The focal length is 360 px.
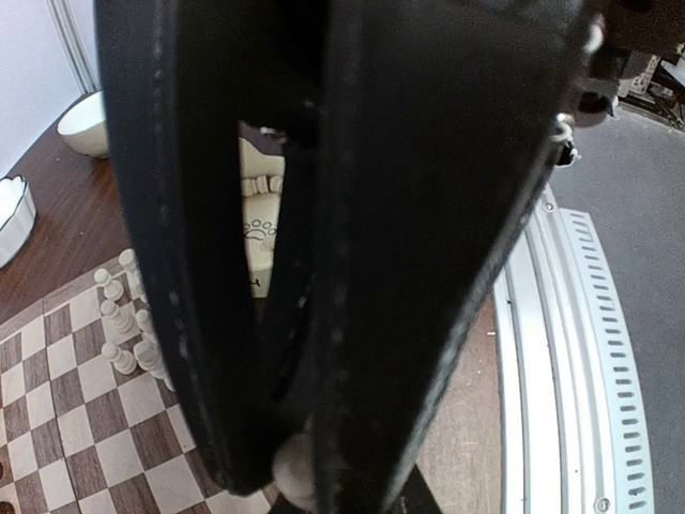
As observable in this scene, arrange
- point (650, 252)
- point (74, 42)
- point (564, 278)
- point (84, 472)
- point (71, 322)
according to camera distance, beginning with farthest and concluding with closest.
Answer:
point (74, 42) → point (650, 252) → point (564, 278) → point (71, 322) → point (84, 472)

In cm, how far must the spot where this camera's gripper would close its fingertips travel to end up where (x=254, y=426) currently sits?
5.2

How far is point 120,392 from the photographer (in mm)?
195

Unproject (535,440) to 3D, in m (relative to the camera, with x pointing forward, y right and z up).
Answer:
(0.203, 0.124, -0.117)

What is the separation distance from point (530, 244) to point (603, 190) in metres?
0.163

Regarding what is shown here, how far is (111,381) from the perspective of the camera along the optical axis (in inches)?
7.81

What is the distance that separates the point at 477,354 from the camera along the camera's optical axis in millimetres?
242

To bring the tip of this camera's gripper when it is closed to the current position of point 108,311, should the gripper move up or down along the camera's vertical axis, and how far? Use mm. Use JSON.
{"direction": "up", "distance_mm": 24}

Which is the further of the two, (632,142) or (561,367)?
(632,142)

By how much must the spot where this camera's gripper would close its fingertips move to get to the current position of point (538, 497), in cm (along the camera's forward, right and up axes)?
(8.7, 11.9, -9.6)

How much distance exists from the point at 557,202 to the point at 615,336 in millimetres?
155

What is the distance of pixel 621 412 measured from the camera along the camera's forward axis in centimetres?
20.6

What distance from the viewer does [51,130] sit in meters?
0.464

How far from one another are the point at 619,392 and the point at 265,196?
1.124ft

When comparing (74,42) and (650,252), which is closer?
(650,252)

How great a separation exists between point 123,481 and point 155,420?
0.046m

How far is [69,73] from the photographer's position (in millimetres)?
505

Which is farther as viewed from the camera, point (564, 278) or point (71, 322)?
point (564, 278)

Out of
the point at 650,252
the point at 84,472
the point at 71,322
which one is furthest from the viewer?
the point at 650,252

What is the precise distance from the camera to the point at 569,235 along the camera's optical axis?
0.309 m

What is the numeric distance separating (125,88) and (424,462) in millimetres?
230

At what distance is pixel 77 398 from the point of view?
188 millimetres

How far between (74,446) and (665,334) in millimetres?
481

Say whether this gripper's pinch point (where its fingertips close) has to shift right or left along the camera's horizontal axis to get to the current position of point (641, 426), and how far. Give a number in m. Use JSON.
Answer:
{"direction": "right", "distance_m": 0.221}

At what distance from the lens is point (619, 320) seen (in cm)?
25.3

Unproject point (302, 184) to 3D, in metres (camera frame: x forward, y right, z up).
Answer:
(0.074, -0.011, 0.017)

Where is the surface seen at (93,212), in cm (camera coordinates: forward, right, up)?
(32.8, -28.9, 6.1)
